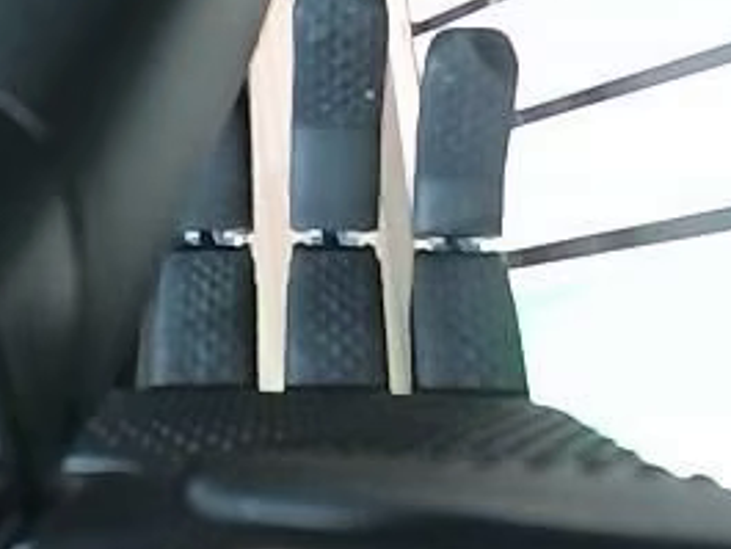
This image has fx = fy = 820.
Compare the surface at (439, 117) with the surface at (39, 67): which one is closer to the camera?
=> The surface at (39, 67) is in front.
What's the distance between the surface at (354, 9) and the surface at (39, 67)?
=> About 7.4cm, straight-line.
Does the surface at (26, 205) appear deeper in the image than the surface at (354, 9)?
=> no
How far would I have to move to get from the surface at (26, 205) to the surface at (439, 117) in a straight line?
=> Estimated: 8.5cm.
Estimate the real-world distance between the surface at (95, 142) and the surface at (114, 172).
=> About 0.3cm apart.
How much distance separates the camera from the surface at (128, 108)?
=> About 5.3cm from the camera.
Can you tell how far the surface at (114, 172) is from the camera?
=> Estimated at 5.3cm.
